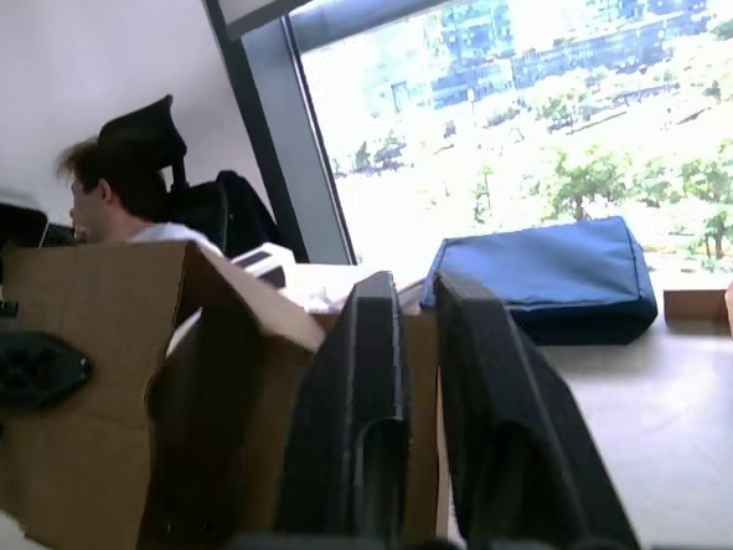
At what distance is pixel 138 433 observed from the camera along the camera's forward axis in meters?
0.153

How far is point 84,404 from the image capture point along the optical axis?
0.168m

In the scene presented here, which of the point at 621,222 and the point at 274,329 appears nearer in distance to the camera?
the point at 274,329

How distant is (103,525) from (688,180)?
1.207m

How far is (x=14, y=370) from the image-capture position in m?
0.176

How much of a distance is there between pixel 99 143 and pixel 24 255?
828mm

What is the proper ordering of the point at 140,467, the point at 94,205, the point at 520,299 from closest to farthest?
the point at 140,467 → the point at 520,299 → the point at 94,205

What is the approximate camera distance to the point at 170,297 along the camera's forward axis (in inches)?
6.27

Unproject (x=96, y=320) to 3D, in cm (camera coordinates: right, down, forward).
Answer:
(-9.7, 1.7, 17.3)

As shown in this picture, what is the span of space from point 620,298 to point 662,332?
0.147 feet

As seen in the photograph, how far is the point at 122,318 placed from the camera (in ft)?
0.548

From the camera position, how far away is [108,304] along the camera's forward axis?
17.1cm

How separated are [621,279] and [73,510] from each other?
0.477 metres

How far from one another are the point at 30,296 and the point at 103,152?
82.8cm

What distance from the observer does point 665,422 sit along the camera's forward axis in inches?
13.53

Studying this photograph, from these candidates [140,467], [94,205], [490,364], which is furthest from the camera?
[94,205]

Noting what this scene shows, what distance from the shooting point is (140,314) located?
16.3cm

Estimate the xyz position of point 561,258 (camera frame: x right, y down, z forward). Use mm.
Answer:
(213, -18, 530)

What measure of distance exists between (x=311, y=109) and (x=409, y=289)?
2.888ft

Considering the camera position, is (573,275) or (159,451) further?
(573,275)

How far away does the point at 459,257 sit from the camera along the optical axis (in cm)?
60.0

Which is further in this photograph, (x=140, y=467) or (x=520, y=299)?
(x=520, y=299)

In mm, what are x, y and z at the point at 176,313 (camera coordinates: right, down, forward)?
(-62, 13, 159)
